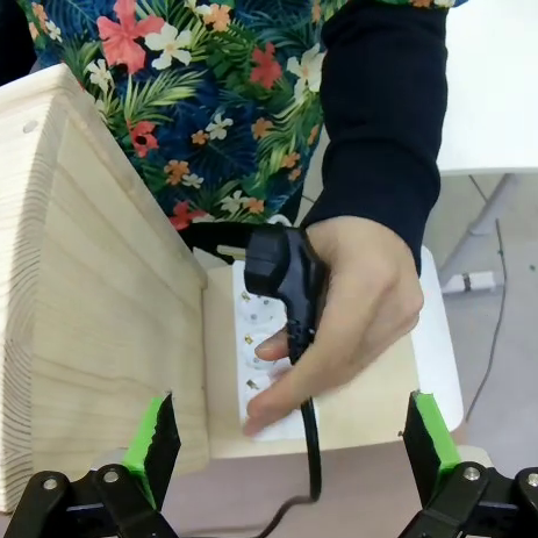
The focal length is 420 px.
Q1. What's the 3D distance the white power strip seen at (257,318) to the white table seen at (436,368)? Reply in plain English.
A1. Close to 18.2 cm.

